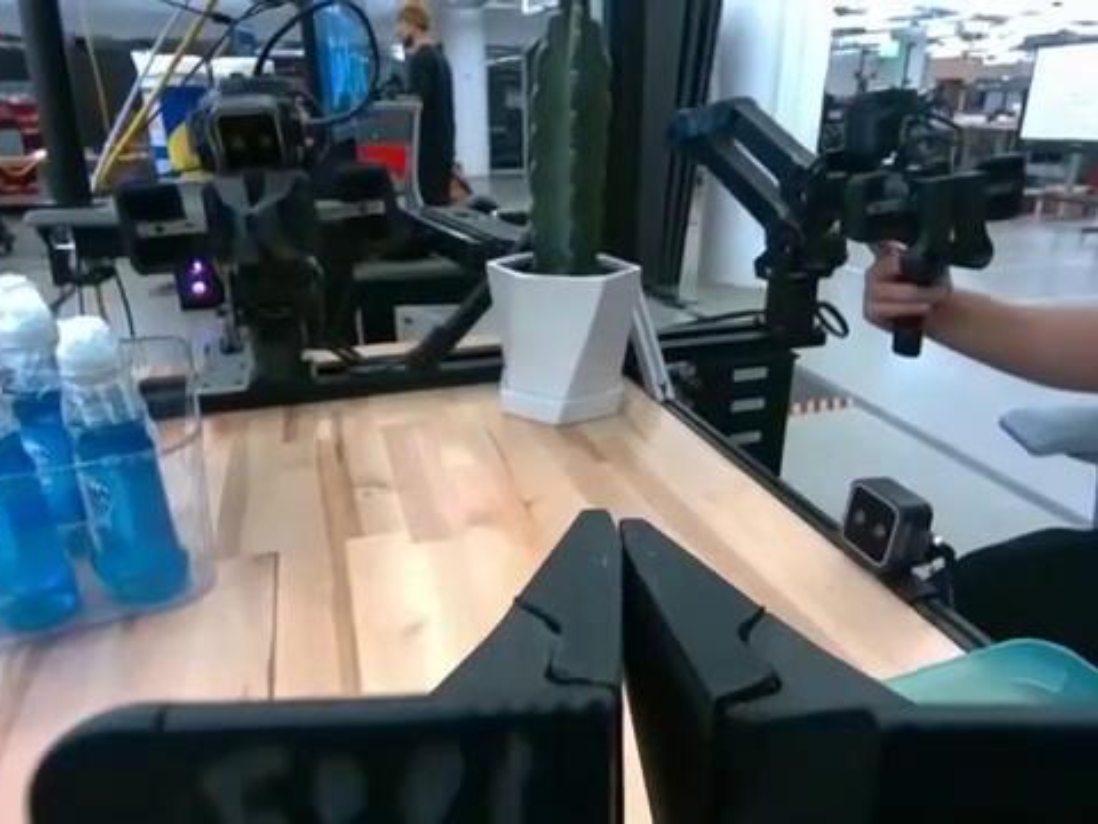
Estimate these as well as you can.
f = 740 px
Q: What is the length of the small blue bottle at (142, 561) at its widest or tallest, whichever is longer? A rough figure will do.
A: 16 centimetres
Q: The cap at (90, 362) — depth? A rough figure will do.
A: 39 centimetres
